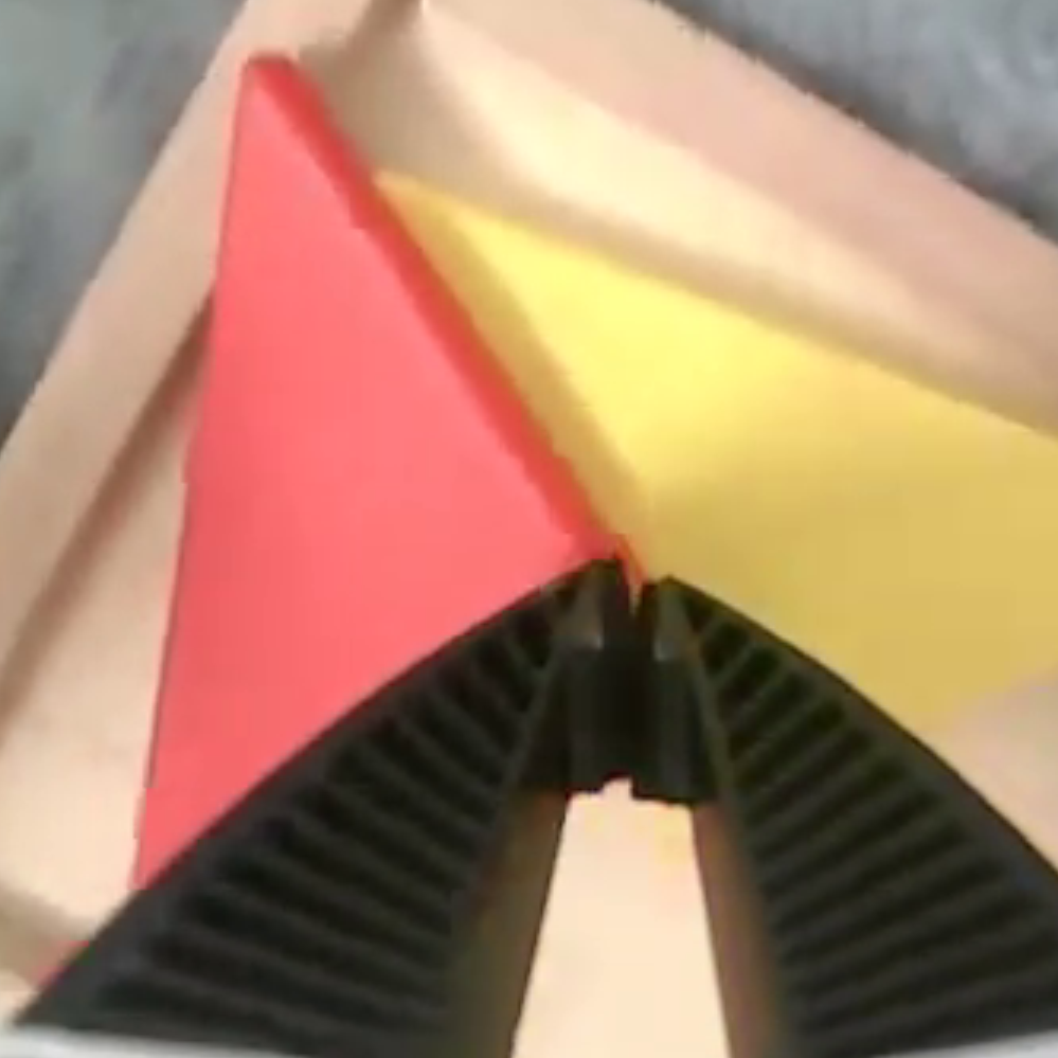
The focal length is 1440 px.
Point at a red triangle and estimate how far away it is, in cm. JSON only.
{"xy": [382, 500], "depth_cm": 13.2}
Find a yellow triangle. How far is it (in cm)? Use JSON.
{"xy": [948, 554], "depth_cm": 13.7}
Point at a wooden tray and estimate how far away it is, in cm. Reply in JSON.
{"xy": [490, 65], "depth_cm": 13.6}
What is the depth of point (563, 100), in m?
0.136
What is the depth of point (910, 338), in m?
0.136
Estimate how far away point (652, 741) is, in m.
0.114
